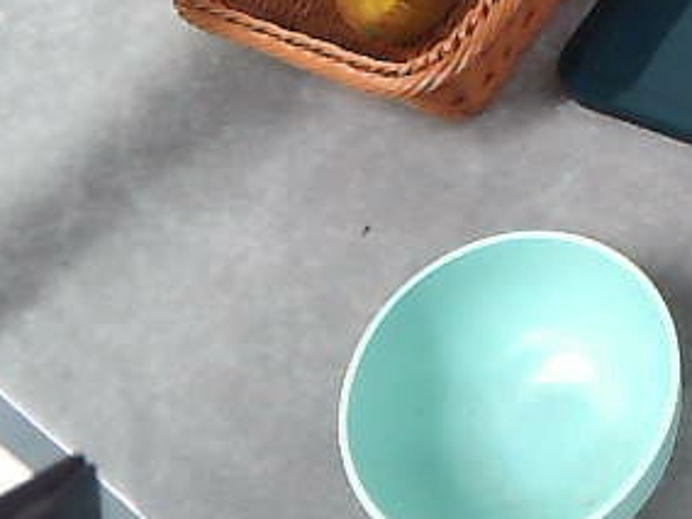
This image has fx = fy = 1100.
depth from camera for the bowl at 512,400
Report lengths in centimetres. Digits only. 41.3
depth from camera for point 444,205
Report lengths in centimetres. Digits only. 48.8
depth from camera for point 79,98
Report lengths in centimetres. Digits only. 64.8
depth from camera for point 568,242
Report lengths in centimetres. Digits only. 38.2
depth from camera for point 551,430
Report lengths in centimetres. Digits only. 40.2
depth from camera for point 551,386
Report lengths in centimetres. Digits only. 41.0
